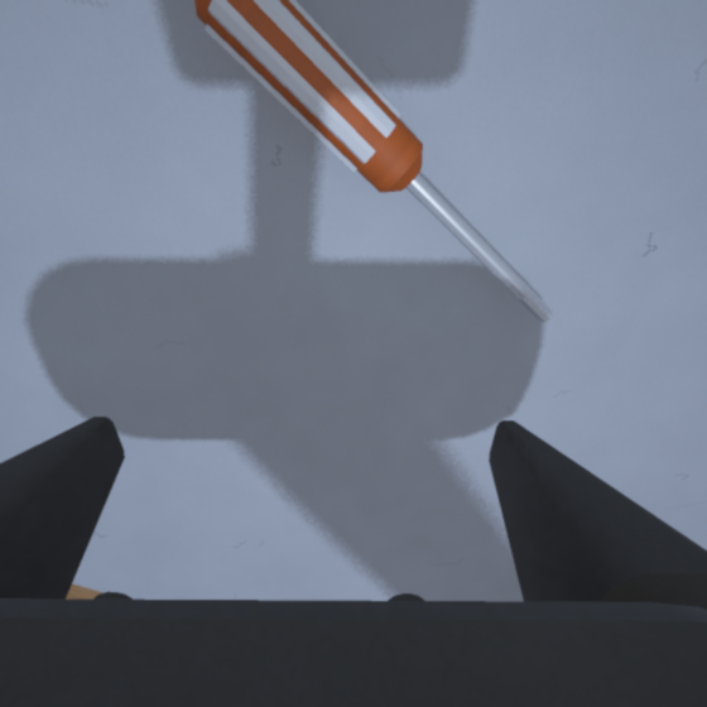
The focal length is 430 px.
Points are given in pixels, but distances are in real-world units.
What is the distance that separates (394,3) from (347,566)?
0.186 m

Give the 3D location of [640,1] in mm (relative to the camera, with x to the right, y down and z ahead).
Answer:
(54, -67, 82)

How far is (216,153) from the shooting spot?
9.5cm

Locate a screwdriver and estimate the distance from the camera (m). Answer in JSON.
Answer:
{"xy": [342, 111], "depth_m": 0.079}

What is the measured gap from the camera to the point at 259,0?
7.1 cm

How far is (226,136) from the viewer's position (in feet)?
0.305

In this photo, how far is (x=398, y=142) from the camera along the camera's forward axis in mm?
83

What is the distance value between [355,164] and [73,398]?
109 mm

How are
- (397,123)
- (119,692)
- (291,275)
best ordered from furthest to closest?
1. (291,275)
2. (397,123)
3. (119,692)

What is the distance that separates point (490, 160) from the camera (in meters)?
0.096

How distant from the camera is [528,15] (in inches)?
3.25

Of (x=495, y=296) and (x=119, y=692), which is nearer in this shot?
(x=119, y=692)

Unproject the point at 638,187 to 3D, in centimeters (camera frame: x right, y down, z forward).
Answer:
(6.6, -3.9, 10.0)

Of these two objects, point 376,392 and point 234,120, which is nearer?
point 234,120

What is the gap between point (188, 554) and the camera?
17.6cm

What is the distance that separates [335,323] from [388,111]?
0.176 ft

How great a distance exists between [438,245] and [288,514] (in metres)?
0.114

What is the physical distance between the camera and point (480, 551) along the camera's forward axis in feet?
0.584
